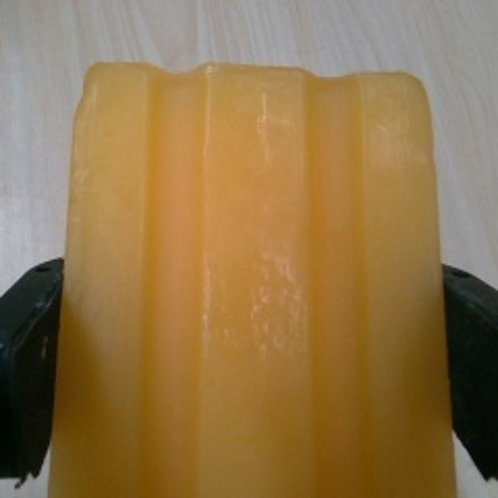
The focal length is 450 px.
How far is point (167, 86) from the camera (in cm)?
8.6
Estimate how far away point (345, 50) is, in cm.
28.4
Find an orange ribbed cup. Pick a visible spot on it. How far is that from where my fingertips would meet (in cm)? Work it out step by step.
Where the fingertips would meet: at (234, 275), depth ≈ 11.2 cm
Orange ribbed cup: at (247, 289), depth ≈ 7.8 cm
Forward = object depth - fingertip depth = 7.8 - 11.2 = -3.4 cm
Right of the fingertips ≈ 0.0 cm
Down from the fingertips ≈ 0.0 cm
Straight-line distance = sqrt(forward^2 + right^2 + down^2) = sqrt((-3.4)^2 + 0.0^2 + 0.0^2) = 3.4 cm
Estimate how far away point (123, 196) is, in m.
0.081
